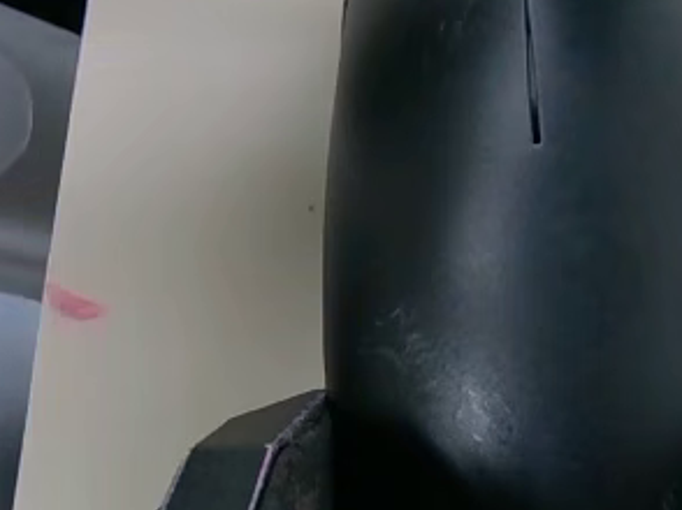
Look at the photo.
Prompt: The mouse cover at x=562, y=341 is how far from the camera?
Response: Relative to the camera, the mouse cover at x=562, y=341 sits at a depth of 8.6 cm.

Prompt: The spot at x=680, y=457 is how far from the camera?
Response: Relative to the camera, the spot at x=680, y=457 sits at a depth of 8.2 cm.

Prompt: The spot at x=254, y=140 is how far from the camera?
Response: Relative to the camera, the spot at x=254, y=140 sits at a depth of 15.0 cm.

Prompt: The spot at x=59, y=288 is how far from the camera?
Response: Relative to the camera, the spot at x=59, y=288 sits at a depth of 15.0 cm.

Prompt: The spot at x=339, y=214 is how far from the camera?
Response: Relative to the camera, the spot at x=339, y=214 sits at a depth of 10.9 cm.

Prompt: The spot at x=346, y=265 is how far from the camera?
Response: Relative to the camera, the spot at x=346, y=265 sits at a depth of 10.3 cm.

